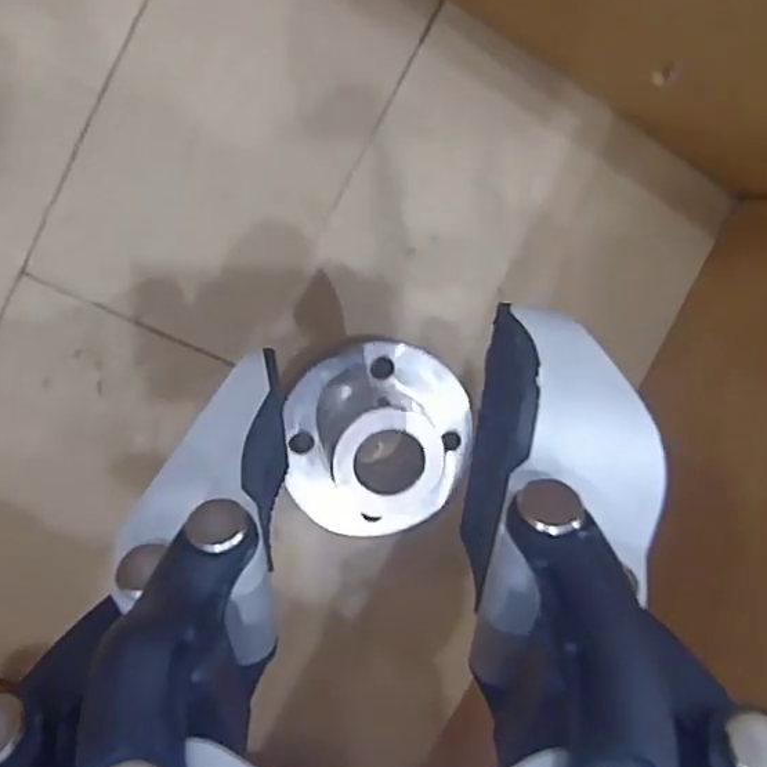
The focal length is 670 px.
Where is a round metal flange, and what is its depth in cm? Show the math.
Location: (377, 427)
Endpoints: (377, 339), (377, 535)
Size in pixels = 535 - 339 = 196 px
True size ≈ 5.4 cm
Depth = focal length · true size / size in pixels = 670 · 5.4 / 196 = 18.5 cm
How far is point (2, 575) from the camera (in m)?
0.175
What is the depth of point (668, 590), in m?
0.166
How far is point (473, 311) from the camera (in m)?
0.189
